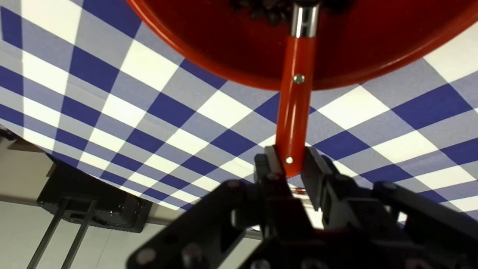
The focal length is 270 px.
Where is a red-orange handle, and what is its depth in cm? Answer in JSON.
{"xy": [296, 87], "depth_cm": 14.5}
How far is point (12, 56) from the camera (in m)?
0.258
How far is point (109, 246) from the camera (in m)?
1.253
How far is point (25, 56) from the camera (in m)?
0.256
